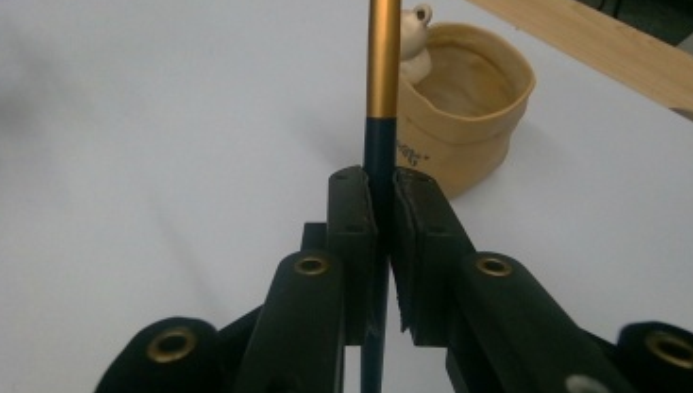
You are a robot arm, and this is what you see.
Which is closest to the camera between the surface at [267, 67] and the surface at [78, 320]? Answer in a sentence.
Comparing how far the surface at [267, 67] and the surface at [78, 320] are from the camera, the nearer is the surface at [78, 320].
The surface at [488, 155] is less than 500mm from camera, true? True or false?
true
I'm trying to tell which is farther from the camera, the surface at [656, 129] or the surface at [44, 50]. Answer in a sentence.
Between the surface at [656, 129] and the surface at [44, 50], the object deeper in the scene is the surface at [44, 50].
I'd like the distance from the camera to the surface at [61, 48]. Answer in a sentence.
The distance from the camera to the surface at [61, 48] is 372mm.
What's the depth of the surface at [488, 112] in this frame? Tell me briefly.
The depth of the surface at [488, 112] is 263mm.
